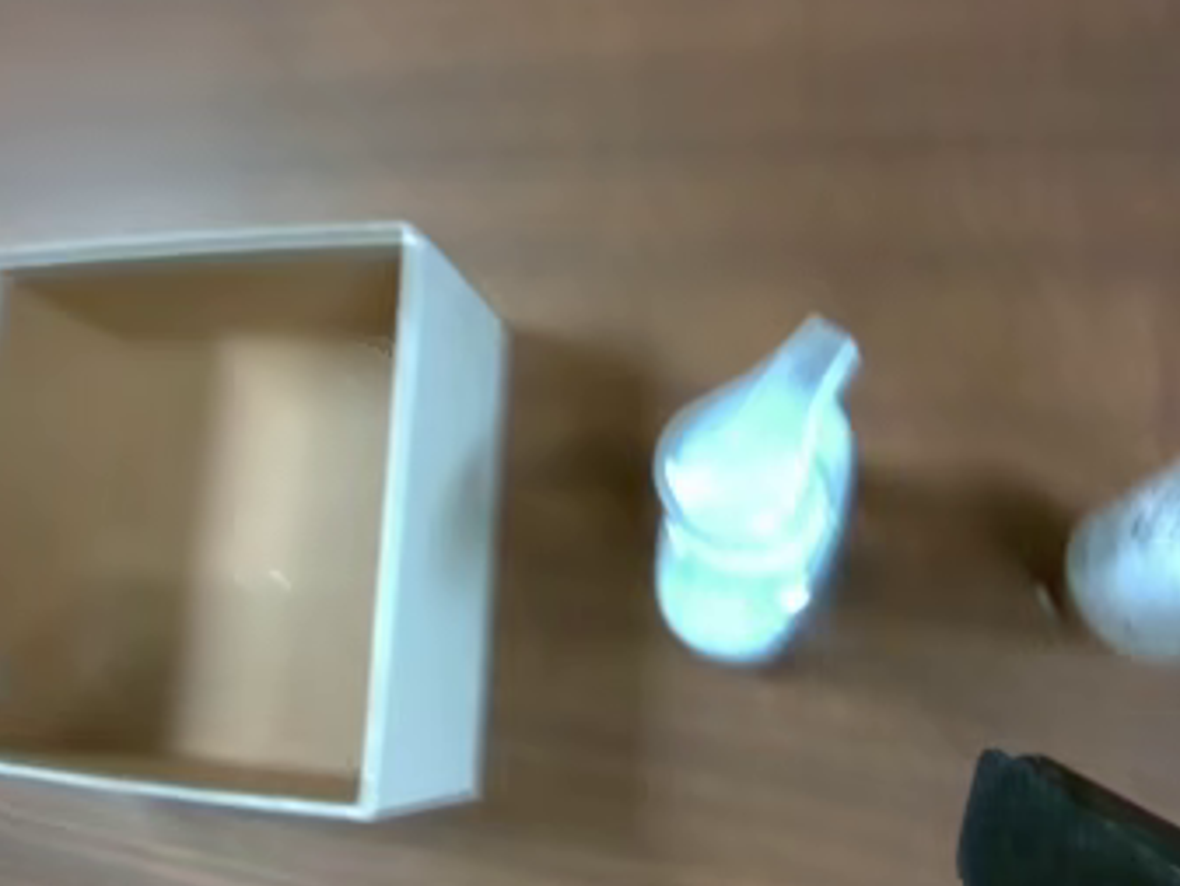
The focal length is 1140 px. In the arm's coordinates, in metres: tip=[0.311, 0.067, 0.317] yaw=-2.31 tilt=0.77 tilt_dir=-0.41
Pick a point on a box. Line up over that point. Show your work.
Box: at (197, 632)
Going straight down, the gripper lands at: (734, 744)
Gap right in the image ≈ -0.217 m
Gap up in the image ≈ 0.043 m
Image right, in the arm's axes = (cos(yaw), sin(yaw)) = (cos(-2.31), sin(-2.31)) = (-0.674, -0.739)
Image up, in the arm's axes = (-sin(yaw), cos(yaw)) = (0.739, -0.674)
Move = gap right × image right + gap up × image up = -0.217 × (-0.674, -0.739) + 0.043 × (0.739, -0.674) = (0.178, 0.131) m
Target = tip + move = (0.311, 0.067) + (0.178, 0.131) = (0.489, 0.198) m
Distance to move = √(0.178² + 0.131²) = 0.221 m
Lined up before the move (within 0.02 m)? 0.221 ≥ 0.02, so no
